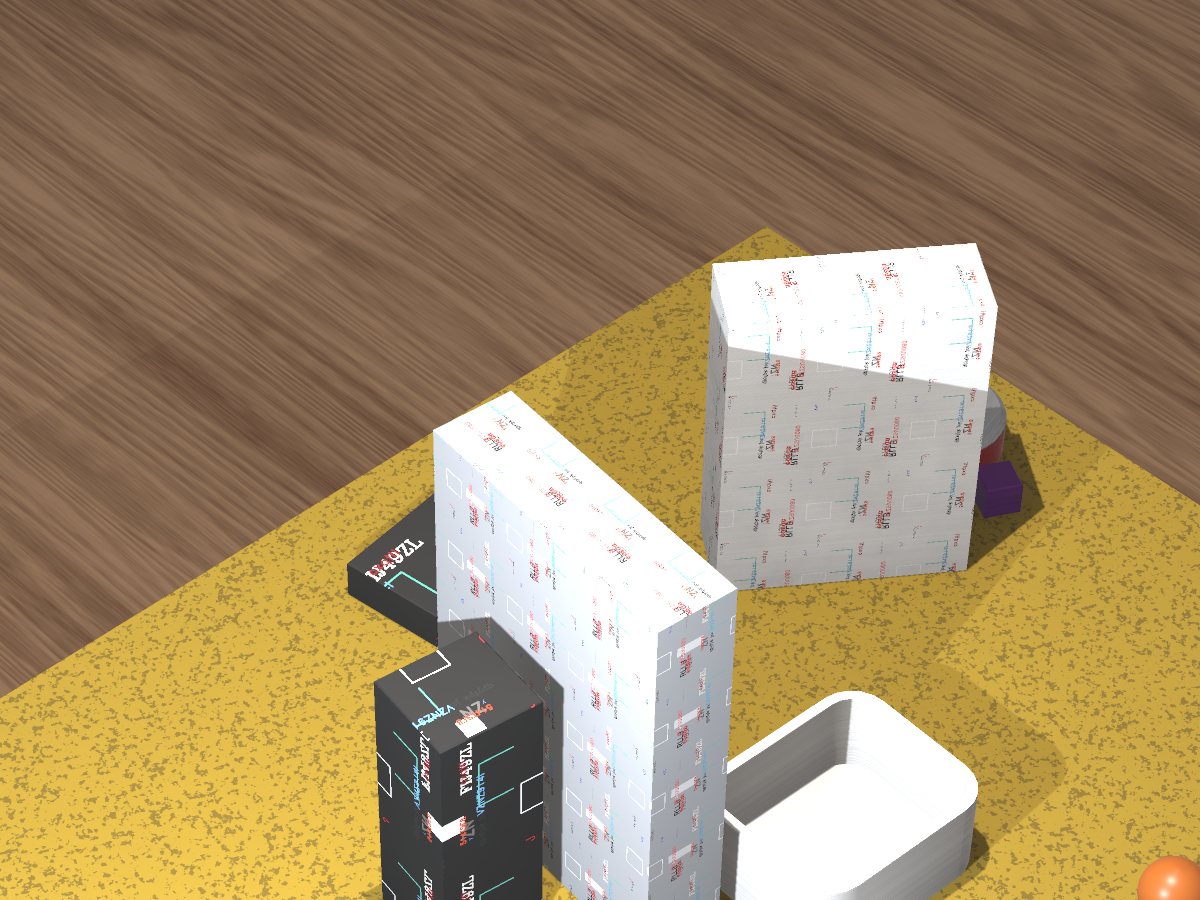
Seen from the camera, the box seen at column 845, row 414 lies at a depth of 2.17 meters.
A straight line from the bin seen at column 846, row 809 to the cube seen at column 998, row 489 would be 0.28 meters long.
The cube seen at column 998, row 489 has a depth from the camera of 2.29 meters.
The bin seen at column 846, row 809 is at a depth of 2.12 meters.
